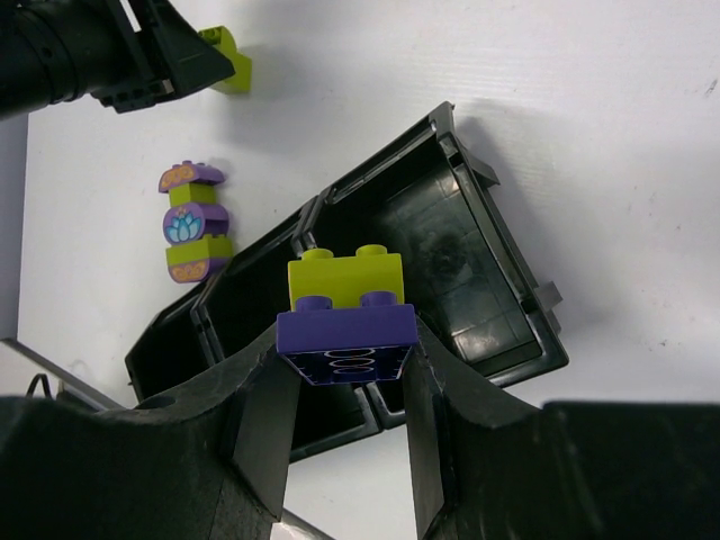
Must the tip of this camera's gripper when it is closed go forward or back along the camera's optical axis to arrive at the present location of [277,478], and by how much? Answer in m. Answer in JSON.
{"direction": "back", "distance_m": 0.045}

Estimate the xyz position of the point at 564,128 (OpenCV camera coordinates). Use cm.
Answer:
(12.7, -9.0, 28.6)

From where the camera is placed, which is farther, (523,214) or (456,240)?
(456,240)

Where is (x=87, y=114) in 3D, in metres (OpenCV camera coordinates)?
(-0.364, -0.198, 0.565)

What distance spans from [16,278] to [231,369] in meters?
0.819

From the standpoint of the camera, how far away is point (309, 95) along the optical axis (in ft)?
1.270

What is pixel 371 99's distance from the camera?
0.356 metres

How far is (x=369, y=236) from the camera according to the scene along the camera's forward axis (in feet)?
1.172

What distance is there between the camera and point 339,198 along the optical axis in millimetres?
328

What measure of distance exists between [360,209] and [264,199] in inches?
4.66

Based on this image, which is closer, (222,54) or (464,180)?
(464,180)

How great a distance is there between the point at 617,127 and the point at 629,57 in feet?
0.136

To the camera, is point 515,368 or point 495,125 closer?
point 515,368

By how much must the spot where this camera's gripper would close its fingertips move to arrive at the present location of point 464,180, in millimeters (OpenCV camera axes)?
(58, -66, 93)

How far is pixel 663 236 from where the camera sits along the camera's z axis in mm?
261

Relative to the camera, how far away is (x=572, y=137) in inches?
11.18

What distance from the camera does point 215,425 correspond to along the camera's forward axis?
2.58 inches

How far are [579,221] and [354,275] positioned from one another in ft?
0.710

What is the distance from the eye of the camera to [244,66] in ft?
1.352

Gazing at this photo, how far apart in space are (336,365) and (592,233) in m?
0.225

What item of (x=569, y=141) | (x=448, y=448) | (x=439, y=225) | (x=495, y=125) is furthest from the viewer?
(x=439, y=225)

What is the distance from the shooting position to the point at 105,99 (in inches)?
13.52

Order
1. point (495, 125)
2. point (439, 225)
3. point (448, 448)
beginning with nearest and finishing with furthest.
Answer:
point (448, 448), point (495, 125), point (439, 225)

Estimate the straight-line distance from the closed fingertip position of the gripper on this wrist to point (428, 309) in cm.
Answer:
19.6

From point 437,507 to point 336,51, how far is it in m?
0.376

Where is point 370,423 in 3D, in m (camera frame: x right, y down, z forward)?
(0.001, 0.098, 0.278)

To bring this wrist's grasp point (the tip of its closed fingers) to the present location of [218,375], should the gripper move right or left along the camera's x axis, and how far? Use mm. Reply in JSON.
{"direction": "left", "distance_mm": 26}
